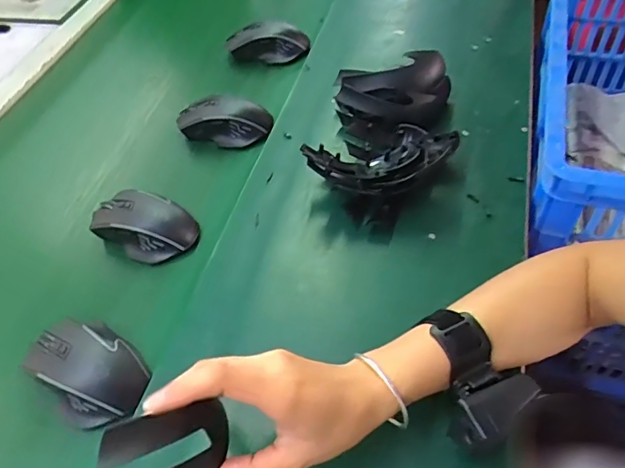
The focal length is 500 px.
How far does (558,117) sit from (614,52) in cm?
39.9

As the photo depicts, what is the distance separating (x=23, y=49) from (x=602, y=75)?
95.3 centimetres

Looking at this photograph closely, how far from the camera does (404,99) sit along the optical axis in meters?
0.557

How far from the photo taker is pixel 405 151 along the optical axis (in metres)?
0.529

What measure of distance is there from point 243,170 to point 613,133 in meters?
0.569

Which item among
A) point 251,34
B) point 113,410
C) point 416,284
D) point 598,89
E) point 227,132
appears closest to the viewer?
point 113,410

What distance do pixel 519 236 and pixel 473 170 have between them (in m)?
0.086

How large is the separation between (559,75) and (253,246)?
0.370 meters

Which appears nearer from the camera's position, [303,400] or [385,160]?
[303,400]

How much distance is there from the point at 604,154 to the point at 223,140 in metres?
0.550

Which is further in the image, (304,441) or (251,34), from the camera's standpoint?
(251,34)

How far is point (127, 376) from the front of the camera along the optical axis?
0.415 m

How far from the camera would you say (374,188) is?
48.7 centimetres

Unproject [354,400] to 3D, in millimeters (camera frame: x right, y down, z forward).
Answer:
(27, 106, 317)

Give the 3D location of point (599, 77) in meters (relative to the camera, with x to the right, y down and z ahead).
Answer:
(0.469, -0.257, 0.816)

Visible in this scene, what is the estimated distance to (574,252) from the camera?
1.338ft

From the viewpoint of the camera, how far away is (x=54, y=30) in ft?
2.749

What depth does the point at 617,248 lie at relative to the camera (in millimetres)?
376

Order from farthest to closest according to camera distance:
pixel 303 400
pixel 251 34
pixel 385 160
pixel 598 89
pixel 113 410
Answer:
pixel 598 89, pixel 251 34, pixel 385 160, pixel 113 410, pixel 303 400

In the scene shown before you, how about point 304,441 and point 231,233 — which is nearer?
point 304,441

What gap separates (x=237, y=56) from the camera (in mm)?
737

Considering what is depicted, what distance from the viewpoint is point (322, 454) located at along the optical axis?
30.9 centimetres

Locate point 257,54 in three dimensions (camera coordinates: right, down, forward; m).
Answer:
(-0.080, -0.259, 0.717)
